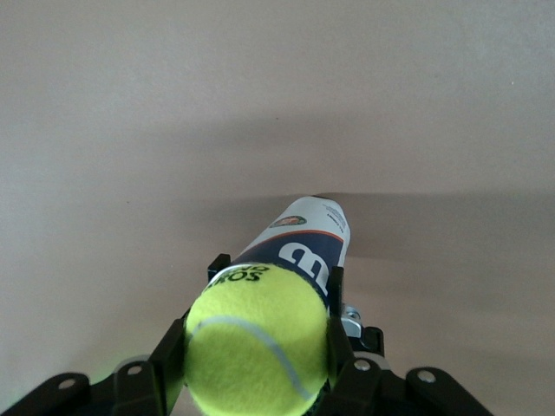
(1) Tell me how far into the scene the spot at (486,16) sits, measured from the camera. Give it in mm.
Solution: Roughly 268 mm.
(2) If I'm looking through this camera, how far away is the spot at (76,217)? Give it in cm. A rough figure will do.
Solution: Roughly 49 cm.
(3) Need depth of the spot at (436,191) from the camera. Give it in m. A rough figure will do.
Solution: Roughly 0.33 m.
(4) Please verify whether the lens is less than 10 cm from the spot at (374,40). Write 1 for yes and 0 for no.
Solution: 0
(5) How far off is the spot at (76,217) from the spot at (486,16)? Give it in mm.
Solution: Roughly 543 mm.
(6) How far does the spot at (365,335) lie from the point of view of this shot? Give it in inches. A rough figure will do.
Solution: Roughly 8 in.
